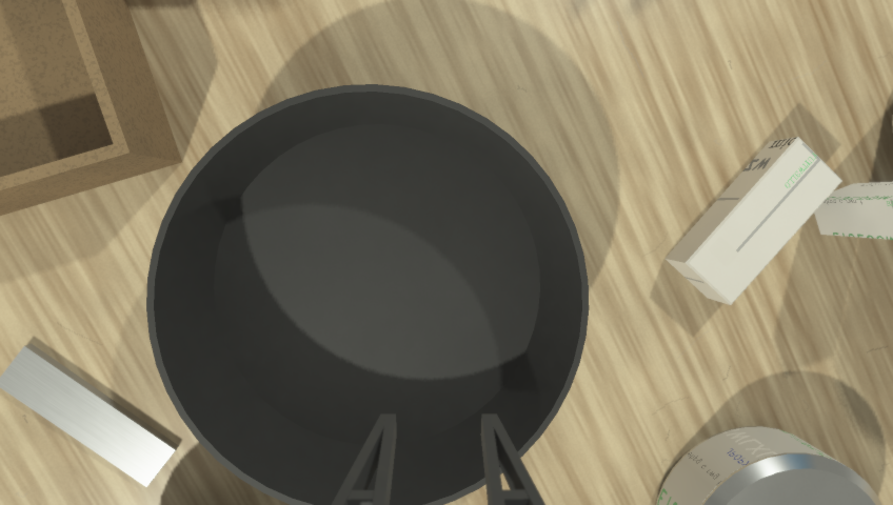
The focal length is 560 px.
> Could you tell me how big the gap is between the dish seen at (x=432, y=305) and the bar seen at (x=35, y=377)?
37 millimetres
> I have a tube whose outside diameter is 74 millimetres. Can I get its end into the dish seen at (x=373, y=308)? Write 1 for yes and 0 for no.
1
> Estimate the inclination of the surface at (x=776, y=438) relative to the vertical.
0 degrees
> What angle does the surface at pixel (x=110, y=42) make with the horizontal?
90 degrees
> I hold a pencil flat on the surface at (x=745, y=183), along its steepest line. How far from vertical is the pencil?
0 degrees
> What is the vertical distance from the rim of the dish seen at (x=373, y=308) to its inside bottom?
43 millimetres
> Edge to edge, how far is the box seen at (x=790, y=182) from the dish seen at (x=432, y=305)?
49 millimetres
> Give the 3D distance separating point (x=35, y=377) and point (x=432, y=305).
158 millimetres
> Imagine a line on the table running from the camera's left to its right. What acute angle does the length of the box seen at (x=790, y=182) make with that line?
49 degrees
